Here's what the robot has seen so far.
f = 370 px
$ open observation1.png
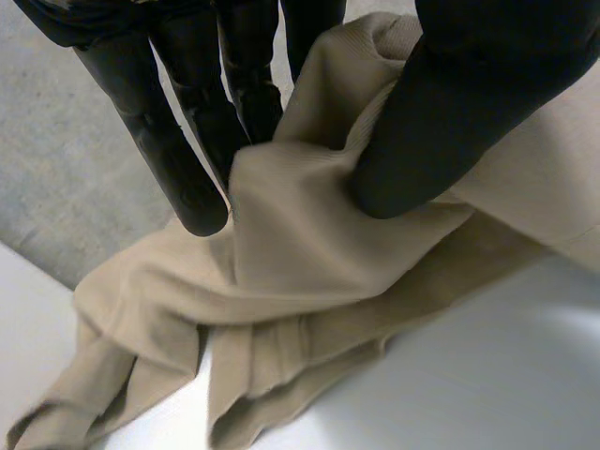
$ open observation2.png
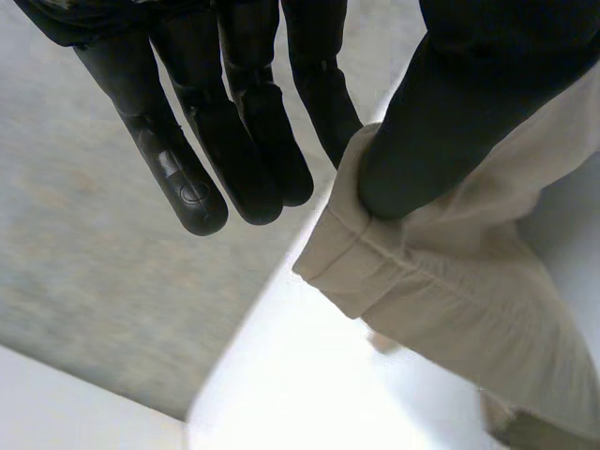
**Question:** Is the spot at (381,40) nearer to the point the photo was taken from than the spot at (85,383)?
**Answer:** No.

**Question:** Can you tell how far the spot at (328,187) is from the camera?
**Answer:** 83.6 centimetres.

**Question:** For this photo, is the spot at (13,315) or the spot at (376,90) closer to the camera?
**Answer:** The spot at (13,315).

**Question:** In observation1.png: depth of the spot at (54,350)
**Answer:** 40.8 centimetres.

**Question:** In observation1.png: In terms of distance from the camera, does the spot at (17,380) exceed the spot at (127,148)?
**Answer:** No.

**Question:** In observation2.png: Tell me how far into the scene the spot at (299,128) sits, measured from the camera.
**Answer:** 79.7 centimetres.

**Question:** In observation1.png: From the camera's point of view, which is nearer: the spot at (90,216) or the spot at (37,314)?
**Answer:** The spot at (37,314).

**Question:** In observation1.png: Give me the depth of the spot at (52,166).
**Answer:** 46.9 centimetres.

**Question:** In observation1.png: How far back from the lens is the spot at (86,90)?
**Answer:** 45.4 centimetres.

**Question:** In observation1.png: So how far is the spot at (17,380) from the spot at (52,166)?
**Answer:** 26.0 centimetres.

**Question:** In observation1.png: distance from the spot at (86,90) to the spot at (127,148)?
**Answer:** 8.2 centimetres.

